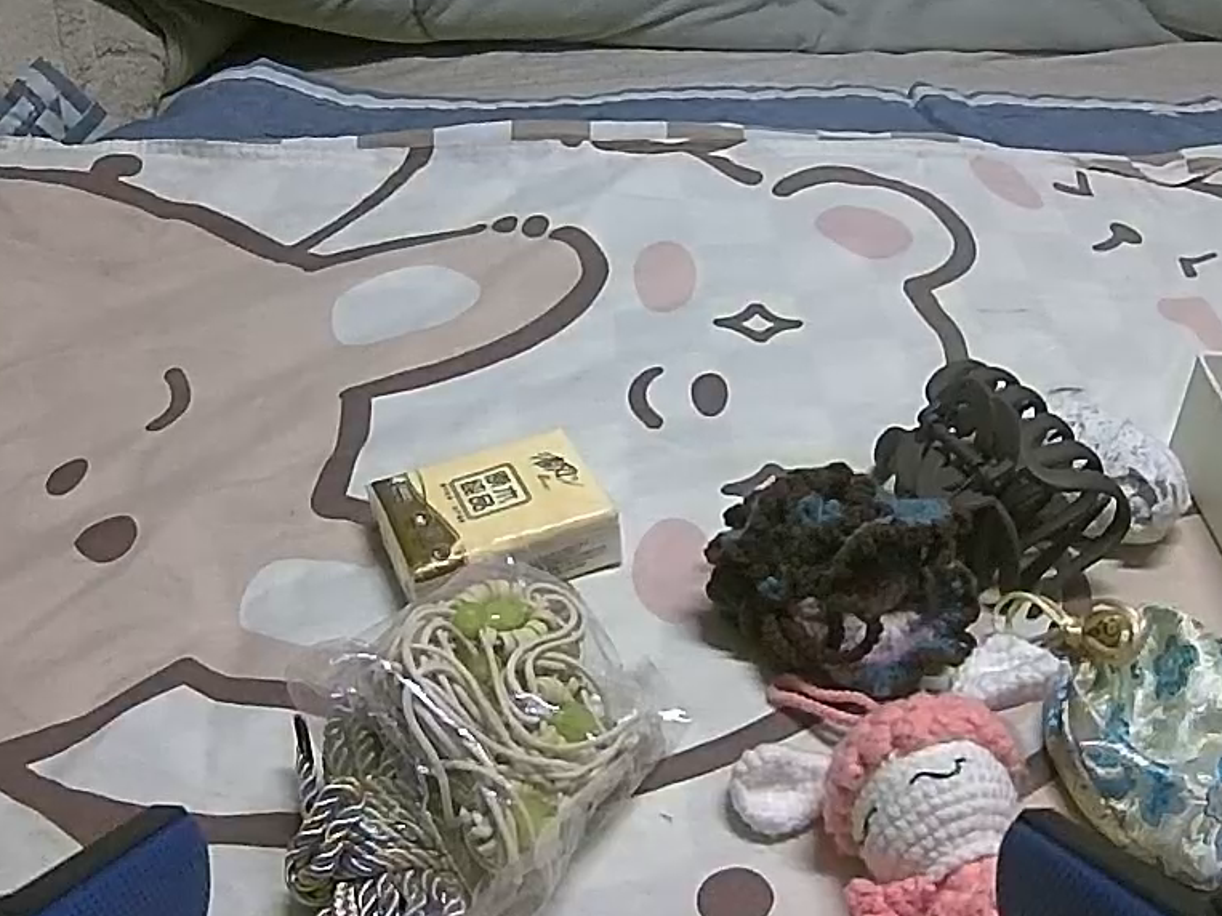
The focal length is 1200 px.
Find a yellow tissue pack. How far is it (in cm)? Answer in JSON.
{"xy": [495, 510], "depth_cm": 39.7}
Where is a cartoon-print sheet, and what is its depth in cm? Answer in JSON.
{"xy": [95, 365], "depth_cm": 48.6}
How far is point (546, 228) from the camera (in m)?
0.543
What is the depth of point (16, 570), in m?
0.401
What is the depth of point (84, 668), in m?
0.372
